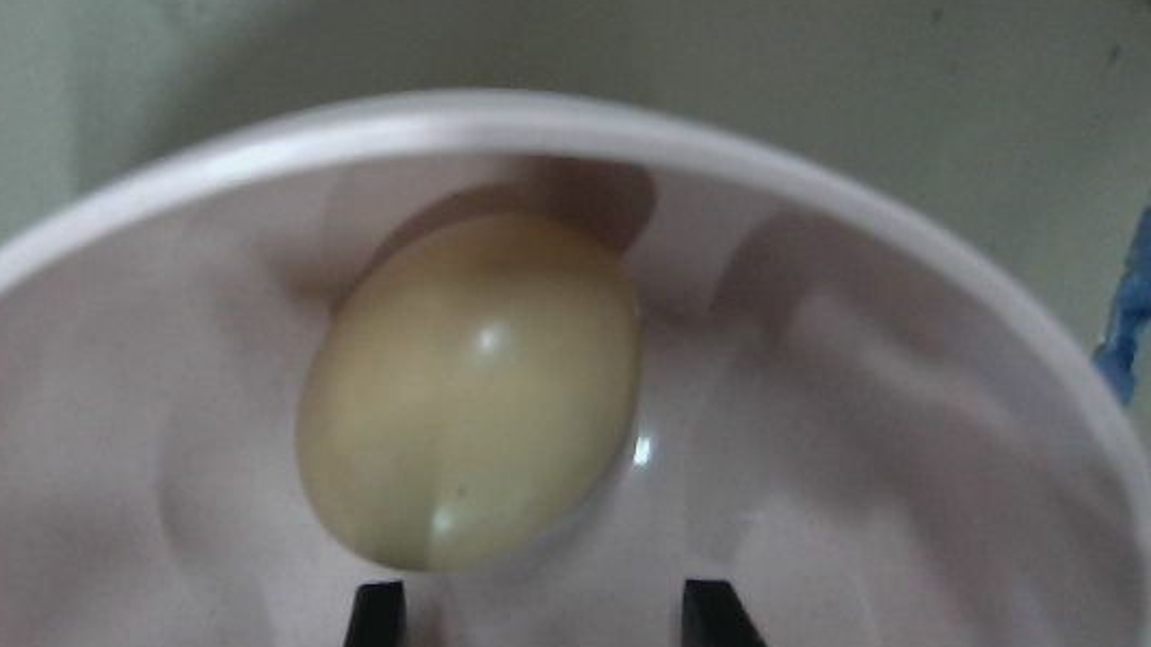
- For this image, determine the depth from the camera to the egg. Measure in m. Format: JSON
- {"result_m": 0.133}
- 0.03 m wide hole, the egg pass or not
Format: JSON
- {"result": false}
